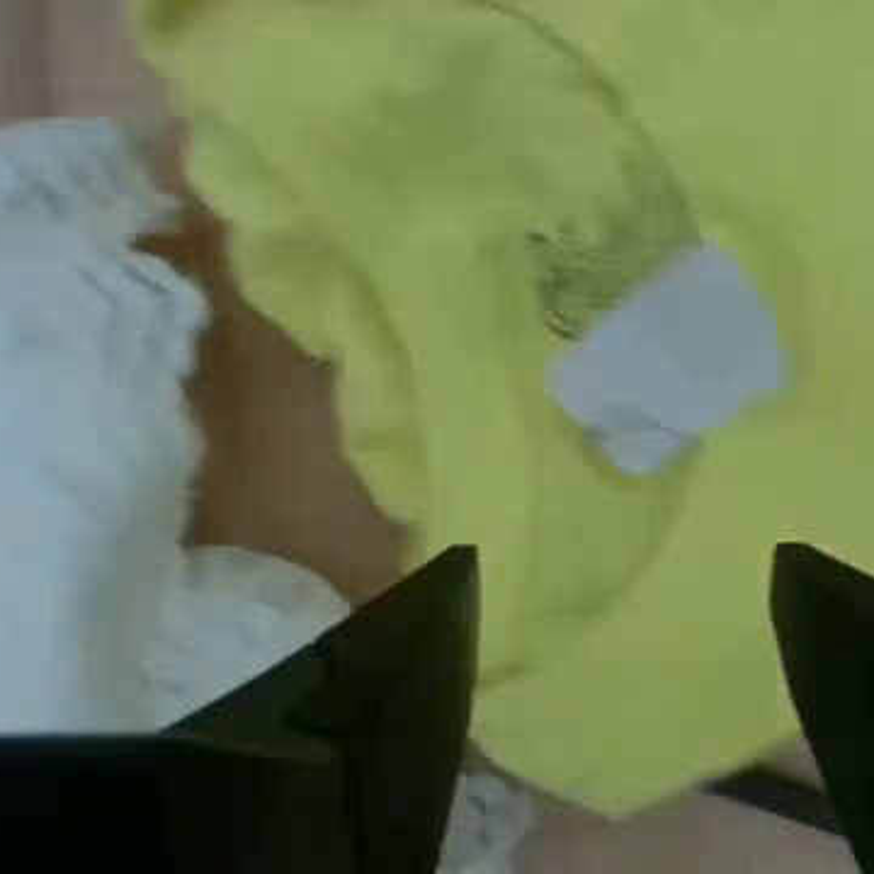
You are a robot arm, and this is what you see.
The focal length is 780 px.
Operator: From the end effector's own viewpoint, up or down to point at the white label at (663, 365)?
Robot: up
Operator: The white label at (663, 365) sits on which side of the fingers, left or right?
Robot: right
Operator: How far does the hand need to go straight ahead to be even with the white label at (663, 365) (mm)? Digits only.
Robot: 66
